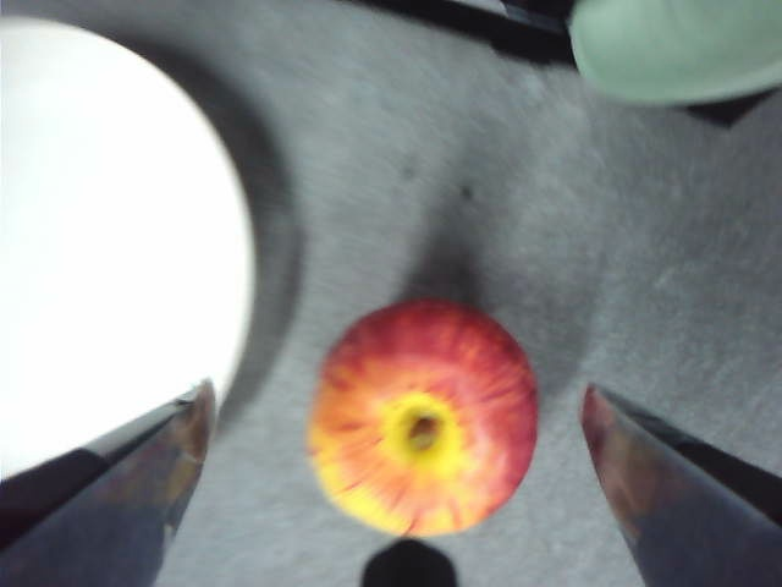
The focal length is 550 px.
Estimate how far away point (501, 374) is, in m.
0.150
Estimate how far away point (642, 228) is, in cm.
20.5
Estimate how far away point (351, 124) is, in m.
0.221
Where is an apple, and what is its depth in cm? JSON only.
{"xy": [422, 434], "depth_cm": 15.4}
